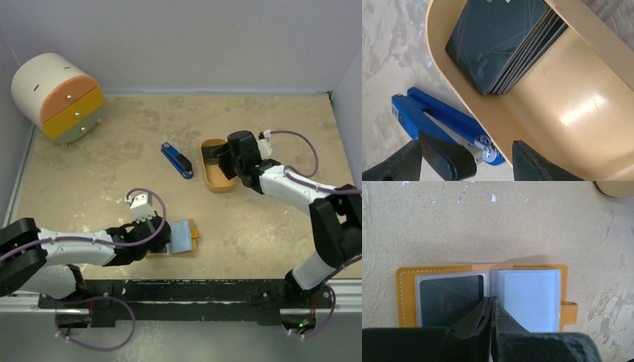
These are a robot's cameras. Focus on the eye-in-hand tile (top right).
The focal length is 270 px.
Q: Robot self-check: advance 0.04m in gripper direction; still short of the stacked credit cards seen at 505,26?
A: Yes.
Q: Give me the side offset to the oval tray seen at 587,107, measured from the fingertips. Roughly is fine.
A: Right by 0.08m.
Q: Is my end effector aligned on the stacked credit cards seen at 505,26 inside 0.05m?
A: Yes.
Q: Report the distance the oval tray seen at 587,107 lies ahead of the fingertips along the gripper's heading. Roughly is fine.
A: Roughly 0.04m.
